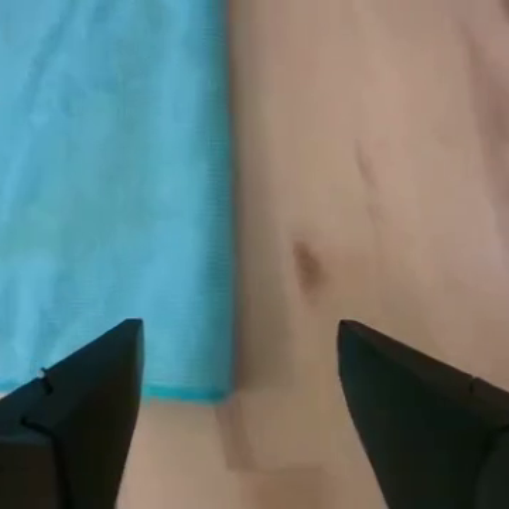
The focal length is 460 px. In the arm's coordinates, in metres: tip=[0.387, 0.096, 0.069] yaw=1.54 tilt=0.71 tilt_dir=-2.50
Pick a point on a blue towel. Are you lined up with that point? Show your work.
Blue towel: pixel (68, 174)
Spot straight below the gripper: (316, 340)
Offset right in the picture ≈ -0.109 m
Offset up in the picture ≈ 0.078 m
Picture right, in the arm's axes = (cos(yaw), sin(yaw)) = (cos(1.54), sin(1.54)) = (0.031, 1.000)
Picture up, in the arm's axes = (-sin(yaw), cos(yaw)) = (-1.000, 0.031)
Move = offset right * picture right + offset up * picture up = -0.109 * (0.031, 1.000) + 0.078 * (-1.000, 0.031) = (-0.081, -0.107) m
Goal = tip + move = (0.387, 0.096) + (-0.081, -0.107) = (0.306, -0.011) m
Distance to move = sqrt((-0.081)^2 + (-0.107)^2) = 0.134 m
Lined up (within 0.02 m)? 0.134 >= 0.02, so no
